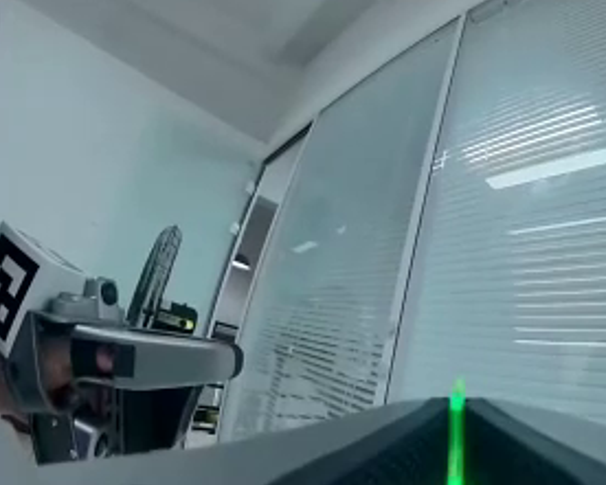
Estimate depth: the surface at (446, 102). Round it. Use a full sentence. The range from the camera to the surface at (446, 102) is 0.9 metres.
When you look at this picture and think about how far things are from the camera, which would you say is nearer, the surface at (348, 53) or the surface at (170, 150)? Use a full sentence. Of the surface at (348, 53) and the surface at (170, 150), the lower depth value goes to the surface at (348, 53).
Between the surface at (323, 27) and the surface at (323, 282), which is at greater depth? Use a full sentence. Of the surface at (323, 27) and the surface at (323, 282), the more distant from the viewpoint is the surface at (323, 27).
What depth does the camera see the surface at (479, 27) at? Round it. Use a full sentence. The surface at (479, 27) lies at roughly 0.9 metres from the camera.
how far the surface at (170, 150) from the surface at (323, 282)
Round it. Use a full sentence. The estimated distance from the surface at (323, 282) to the surface at (170, 150) is 1.8 metres.
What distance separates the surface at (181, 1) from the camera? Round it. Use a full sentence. The surface at (181, 1) is at a depth of 2.5 metres.
